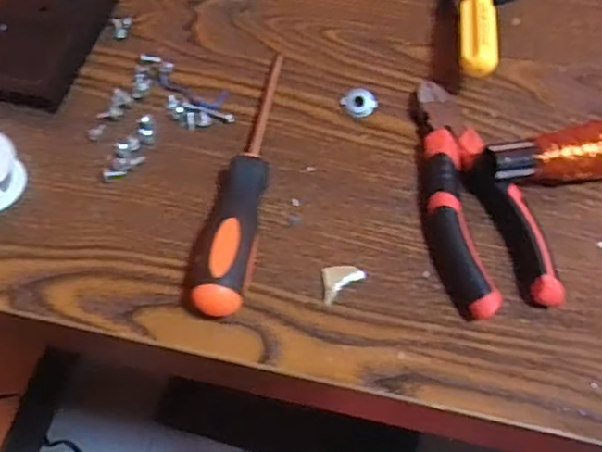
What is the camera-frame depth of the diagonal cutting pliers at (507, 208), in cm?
36.5
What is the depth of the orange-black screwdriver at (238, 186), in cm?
36.0
